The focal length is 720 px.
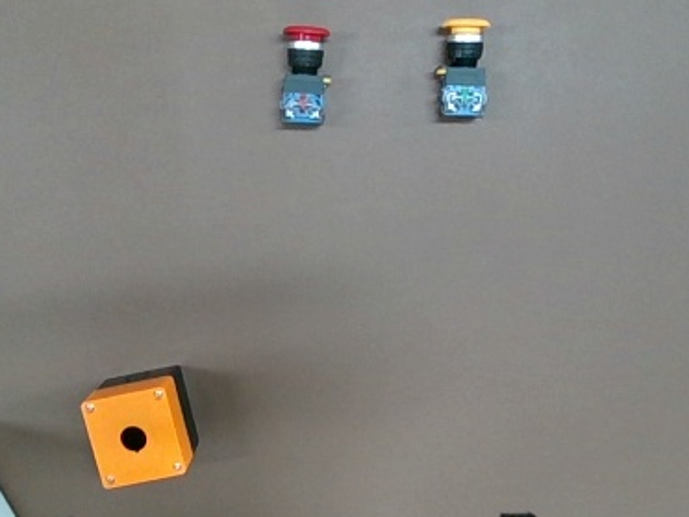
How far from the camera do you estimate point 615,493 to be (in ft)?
2.175

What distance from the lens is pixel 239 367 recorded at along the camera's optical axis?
0.642 m

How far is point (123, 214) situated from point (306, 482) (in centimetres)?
29.4

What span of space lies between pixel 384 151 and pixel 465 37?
4.42 inches

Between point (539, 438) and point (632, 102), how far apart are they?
1.005ft

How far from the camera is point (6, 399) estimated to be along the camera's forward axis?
643mm

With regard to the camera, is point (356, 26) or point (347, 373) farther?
point (347, 373)

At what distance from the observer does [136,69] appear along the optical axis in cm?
60.2

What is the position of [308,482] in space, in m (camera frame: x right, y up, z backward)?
(-0.033, -0.207, -0.659)

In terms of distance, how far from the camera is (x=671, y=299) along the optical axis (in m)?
0.635

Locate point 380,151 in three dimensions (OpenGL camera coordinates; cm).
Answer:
(3.1, 9.2, -61.4)

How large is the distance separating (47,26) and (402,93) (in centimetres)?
30.3

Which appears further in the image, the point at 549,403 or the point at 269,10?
the point at 549,403

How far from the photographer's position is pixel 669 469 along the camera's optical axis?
660mm

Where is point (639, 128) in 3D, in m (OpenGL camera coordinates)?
(0.251, 0.110, -0.612)

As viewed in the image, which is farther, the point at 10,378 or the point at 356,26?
the point at 10,378

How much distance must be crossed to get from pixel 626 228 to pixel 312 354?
297mm

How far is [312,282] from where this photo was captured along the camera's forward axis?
0.631 m

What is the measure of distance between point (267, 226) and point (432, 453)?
0.255 metres

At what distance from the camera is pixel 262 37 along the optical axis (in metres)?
0.598

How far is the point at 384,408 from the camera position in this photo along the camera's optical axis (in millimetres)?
649
